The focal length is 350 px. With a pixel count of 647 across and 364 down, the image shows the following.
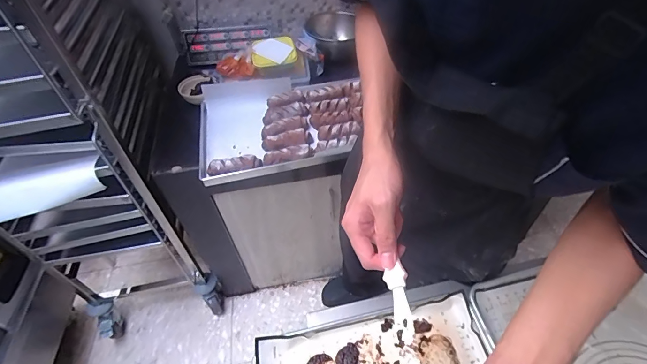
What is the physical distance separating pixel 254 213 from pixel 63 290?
0.665 m

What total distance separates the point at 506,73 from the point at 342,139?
639 mm

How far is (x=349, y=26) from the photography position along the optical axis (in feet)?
3.945

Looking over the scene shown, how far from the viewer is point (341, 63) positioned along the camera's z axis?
1135 mm

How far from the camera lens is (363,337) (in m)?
0.632

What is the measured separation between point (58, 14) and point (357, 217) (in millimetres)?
714

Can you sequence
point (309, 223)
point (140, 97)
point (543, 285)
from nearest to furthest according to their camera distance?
point (543, 285) < point (140, 97) < point (309, 223)

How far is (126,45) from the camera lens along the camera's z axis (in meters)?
1.000

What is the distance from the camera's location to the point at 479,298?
0.658 meters

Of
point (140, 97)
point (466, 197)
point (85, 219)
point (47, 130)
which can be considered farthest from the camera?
point (140, 97)

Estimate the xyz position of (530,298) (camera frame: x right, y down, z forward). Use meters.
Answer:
(0.224, 0.125, 0.360)

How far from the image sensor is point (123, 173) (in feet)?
2.857

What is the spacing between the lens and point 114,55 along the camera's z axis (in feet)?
3.018

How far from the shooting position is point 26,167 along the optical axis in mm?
849

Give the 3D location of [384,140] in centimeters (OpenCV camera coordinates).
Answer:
(7.6, -5.1, 41.8)

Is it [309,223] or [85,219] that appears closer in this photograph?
[85,219]

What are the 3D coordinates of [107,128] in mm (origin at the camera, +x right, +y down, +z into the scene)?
(-456, -116, 794)

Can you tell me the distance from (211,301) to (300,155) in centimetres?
76.4

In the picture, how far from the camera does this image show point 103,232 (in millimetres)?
990

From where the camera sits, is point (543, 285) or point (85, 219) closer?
point (543, 285)

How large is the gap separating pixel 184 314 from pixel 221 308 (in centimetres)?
12.9

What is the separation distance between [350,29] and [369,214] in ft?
3.264

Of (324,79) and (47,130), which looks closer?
(47,130)
